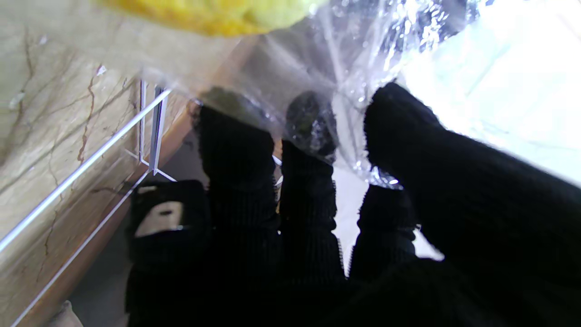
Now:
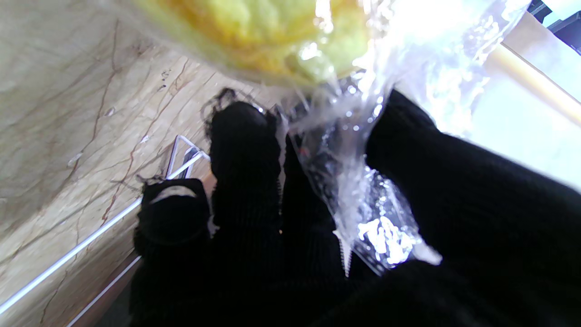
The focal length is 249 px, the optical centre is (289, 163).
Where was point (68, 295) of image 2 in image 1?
[67, 229]
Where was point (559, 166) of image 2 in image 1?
[556, 89]
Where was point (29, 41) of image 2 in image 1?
out of view
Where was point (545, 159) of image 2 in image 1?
[544, 82]
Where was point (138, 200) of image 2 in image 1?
[114, 137]
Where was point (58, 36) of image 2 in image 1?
out of view
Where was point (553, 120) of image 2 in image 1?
[562, 38]
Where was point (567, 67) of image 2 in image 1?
out of view
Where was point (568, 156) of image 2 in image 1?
[567, 78]
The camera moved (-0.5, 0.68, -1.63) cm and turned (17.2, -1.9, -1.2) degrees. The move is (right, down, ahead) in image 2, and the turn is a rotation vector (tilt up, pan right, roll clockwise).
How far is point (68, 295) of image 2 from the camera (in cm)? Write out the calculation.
Same point in image 1: (67, 229)
Lens distortion: small
Without the rotation = (67, 229) rotated by (-17.2, 1.9, 1.2) degrees = (51, 310)
Parallax in x = 51 - 68 = -17 px
Pixels from centre = 51 - 289 = -238 px
Depth = (focal length * move right - pixels from centre * move ahead) / parallax = (249 * (-0.5) - (-238) * (-1.63)) / (-17) = (-124.5 - 387.94) / (-17) = -512.44 / (-17) = 30.1 cm
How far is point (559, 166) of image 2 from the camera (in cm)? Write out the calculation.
Same point in image 1: (556, 89)
Lens distortion: too large to triangulate
Depth by eye ≈ 68.9 cm
